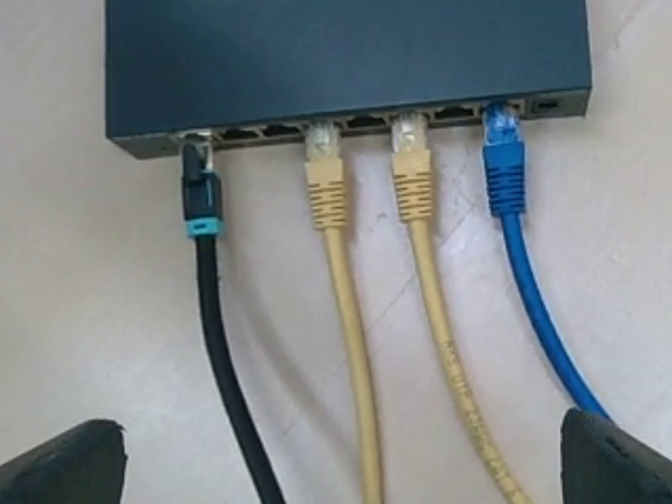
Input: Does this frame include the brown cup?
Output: no
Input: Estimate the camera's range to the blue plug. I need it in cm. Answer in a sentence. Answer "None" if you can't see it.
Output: It's roughly 26.1 cm from the lens.
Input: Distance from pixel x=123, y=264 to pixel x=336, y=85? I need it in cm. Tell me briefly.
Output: Somewhere around 10.0 cm.
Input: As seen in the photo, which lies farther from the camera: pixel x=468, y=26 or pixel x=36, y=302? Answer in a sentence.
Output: Pixel x=36, y=302 is the farther one.
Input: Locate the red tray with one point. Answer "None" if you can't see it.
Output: None
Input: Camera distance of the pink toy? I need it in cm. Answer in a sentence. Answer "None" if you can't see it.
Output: None
